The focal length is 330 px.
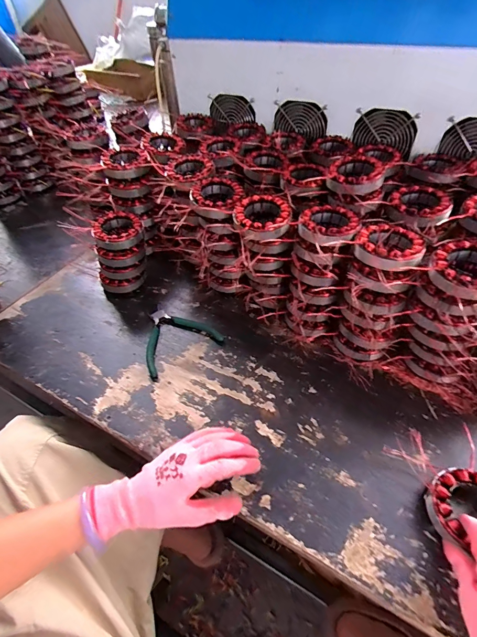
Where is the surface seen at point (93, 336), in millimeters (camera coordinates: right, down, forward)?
(-257, 31, 594)

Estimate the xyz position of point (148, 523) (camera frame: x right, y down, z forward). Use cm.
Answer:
(-9.5, 21.5, 35.2)

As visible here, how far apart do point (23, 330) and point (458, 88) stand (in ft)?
2.847

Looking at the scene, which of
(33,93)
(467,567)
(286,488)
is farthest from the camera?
(33,93)

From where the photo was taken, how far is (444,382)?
0.478 metres

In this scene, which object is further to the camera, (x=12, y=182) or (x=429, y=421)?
(x=12, y=182)

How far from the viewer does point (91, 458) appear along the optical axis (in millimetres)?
493

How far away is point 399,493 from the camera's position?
1.322 ft

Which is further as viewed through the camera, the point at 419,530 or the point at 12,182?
the point at 12,182

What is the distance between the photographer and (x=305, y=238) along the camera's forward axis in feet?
1.597

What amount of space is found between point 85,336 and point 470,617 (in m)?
0.605

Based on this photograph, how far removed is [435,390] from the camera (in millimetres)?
494

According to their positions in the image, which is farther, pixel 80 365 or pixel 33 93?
pixel 33 93

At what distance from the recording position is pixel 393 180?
2.064ft

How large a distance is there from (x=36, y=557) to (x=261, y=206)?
1.697 ft

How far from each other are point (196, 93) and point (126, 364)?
641 millimetres

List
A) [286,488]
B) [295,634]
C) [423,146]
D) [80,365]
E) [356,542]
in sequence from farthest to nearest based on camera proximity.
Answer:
[295,634], [423,146], [80,365], [286,488], [356,542]

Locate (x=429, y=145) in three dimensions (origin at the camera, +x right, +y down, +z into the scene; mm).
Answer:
(361, -326, 631)

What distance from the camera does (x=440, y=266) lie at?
0.403 m

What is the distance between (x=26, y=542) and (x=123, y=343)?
0.309 m

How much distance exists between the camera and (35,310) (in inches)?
24.83

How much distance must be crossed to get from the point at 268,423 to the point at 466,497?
24.9cm

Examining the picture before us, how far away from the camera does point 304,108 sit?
2.286 ft
